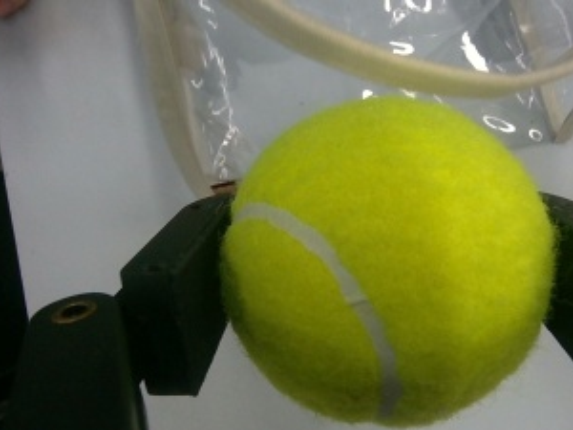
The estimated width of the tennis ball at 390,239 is 6.6 cm.
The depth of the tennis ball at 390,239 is 7.0 cm.
